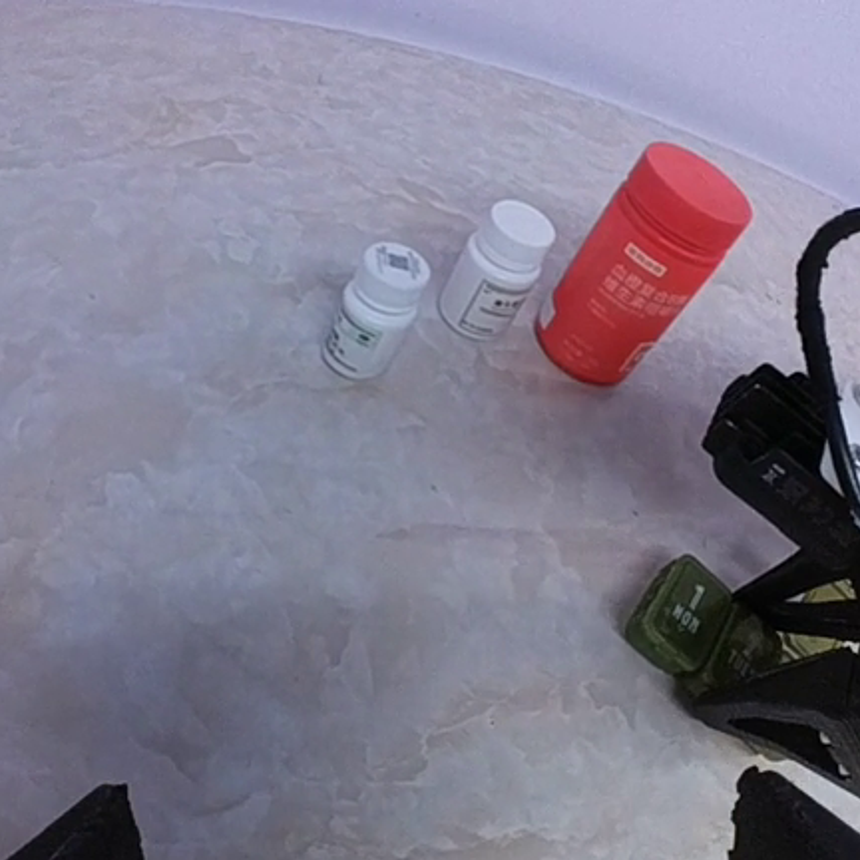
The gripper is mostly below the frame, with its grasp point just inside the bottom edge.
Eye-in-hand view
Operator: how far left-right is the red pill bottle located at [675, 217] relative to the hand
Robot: Right: 93 mm
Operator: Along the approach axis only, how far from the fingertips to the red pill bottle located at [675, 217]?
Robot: 199 mm
